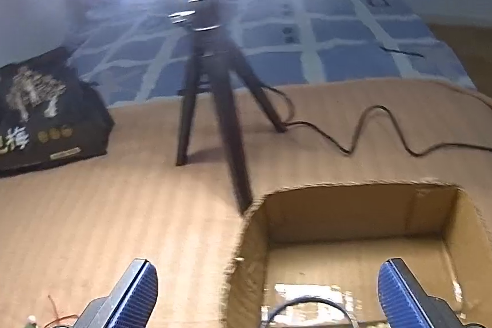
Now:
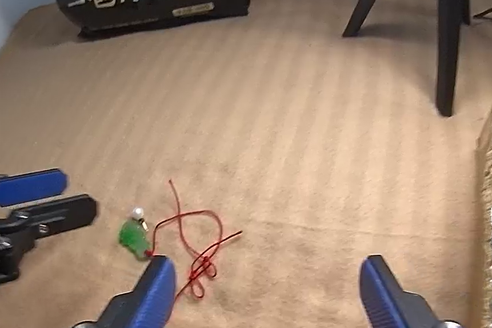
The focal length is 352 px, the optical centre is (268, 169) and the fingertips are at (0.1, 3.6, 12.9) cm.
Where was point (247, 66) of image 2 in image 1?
[102, 201]
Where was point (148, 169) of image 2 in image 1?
[37, 287]
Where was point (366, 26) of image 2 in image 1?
[192, 154]
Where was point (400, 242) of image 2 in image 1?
[202, 325]
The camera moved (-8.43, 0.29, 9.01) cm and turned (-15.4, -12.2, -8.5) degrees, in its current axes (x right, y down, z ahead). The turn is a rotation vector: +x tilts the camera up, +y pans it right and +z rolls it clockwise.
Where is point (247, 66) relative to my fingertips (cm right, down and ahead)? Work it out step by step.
In image 1: (102, 201)
Lens distortion: too large to triangulate
Estimated depth: about 30.1 cm
Right of the camera: about -1.9 cm
Down from the camera: about -9.1 cm
Offset = (right, down, depth) - fingertips = (-1.9, -9.1, 30.1) - (0.1, 3.6, 12.9) = (-2.0, -12.7, 17.2) cm
Between the fingers? no
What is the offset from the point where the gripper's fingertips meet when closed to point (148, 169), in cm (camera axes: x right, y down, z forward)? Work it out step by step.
In image 1: (37, 287)
Lens distortion: too large to triangulate
Estimated depth: about 25.8 cm
Right of the camera: about -9.1 cm
Down from the camera: about 0.0 cm
Offset = (right, down, depth) - fingertips = (-9.1, 0.0, 25.8) - (0.1, 3.6, 12.9) = (-9.2, -3.6, 12.9) cm
Between the fingers? no
